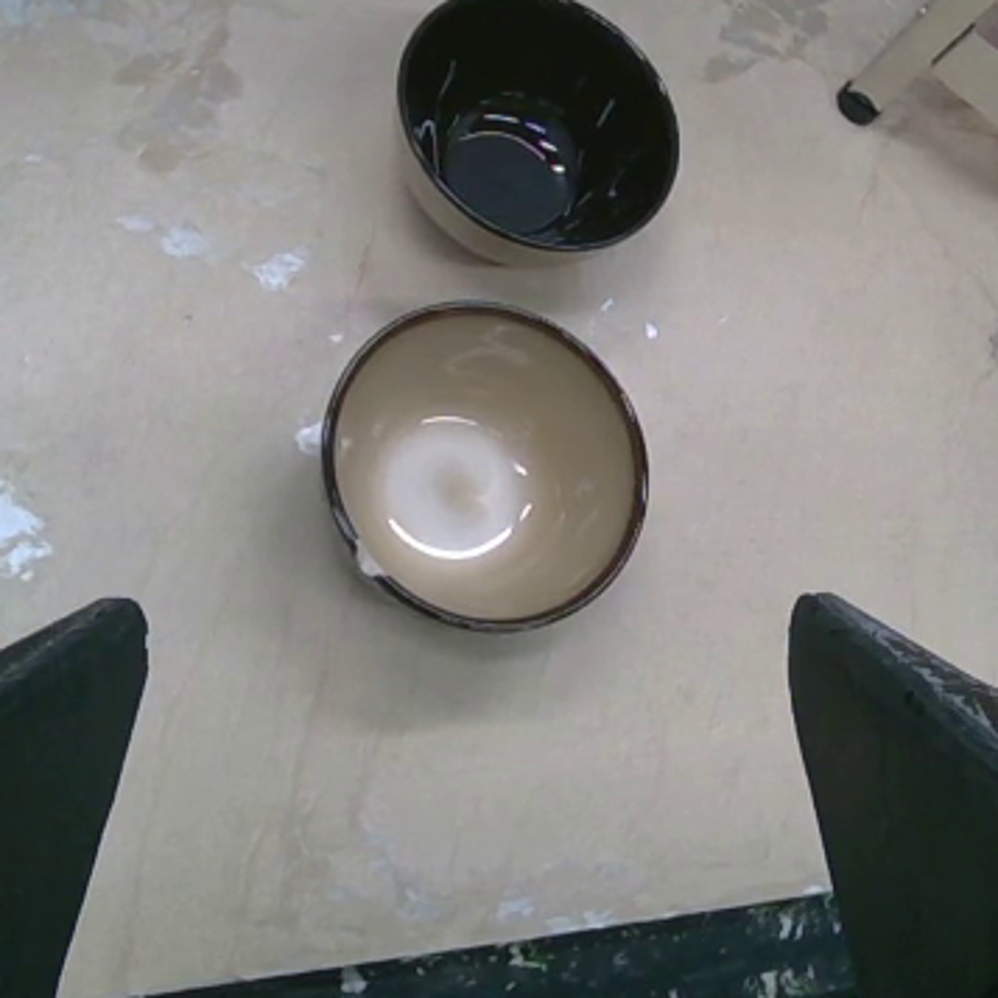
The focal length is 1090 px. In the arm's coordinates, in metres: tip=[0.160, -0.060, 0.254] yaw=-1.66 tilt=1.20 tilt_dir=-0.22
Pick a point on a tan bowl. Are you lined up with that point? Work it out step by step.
Tan bowl: pixel (485, 462)
Spot straight below the gripper: (264, 748)
Offset right in the picture: about 0.072 m
Offset up in the picture: about 0.104 m
Picture right, in the arm's axes = (cos(yaw), sin(yaw)) = (cos(-1.66), sin(-1.66)) = (-0.089, -0.996)
Picture up, in the arm's axes = (-sin(yaw), cos(yaw)) = (0.996, -0.089)
Move = offset right * picture right + offset up * picture up = 0.072 * (-0.089, -0.996) + 0.104 * (0.996, -0.089) = (0.097, -0.081) m
Target = tip + move = (0.160, -0.060) + (0.097, -0.081) = (0.257, -0.141) m
Distance to move = sqrt(0.097^2 + (-0.081)^2) = 0.126 m
Lined up (within 0.02 m)? 0.126 >= 0.02, so no
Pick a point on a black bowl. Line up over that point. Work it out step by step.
Black bowl: pixel (540, 121)
Spot straight below the gripper: (264, 748)
Offset right in the picture: about 0.092 m
Offset up in the picture: about 0.252 m
Picture right, in the arm's axes = (cos(yaw), sin(yaw)) = (cos(-1.66), sin(-1.66)) = (-0.089, -0.996)
Picture up, in the arm's axes = (-sin(yaw), cos(yaw)) = (0.996, -0.089)
Move = offset right * picture right + offset up * picture up = 0.092 * (-0.089, -0.996) + 0.252 * (0.996, -0.089) = (0.243, -0.114) m
Target = tip + move = (0.160, -0.060) + (0.243, -0.114) = (0.403, -0.174) m
Distance to move = sqrt(0.243^2 + (-0.114)^2) = 0.268 m
Lined up before moving (within 0.02 m)? 0.268 >= 0.02, so no
